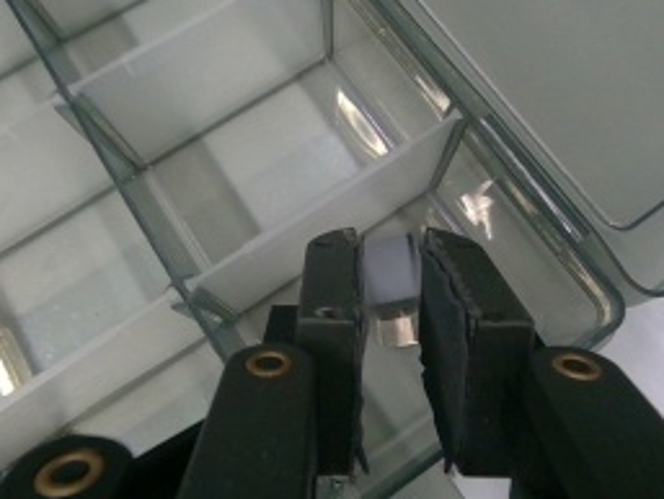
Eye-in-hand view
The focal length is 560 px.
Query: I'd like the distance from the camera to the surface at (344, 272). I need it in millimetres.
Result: Around 86 millimeters.
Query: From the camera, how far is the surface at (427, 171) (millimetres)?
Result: Around 131 millimeters.
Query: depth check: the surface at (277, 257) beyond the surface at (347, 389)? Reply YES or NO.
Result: YES.
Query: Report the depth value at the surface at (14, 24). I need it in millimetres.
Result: Around 146 millimeters.
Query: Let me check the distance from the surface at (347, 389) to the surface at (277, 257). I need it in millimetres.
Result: Around 36 millimeters.
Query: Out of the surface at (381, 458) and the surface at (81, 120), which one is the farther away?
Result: The surface at (381, 458).
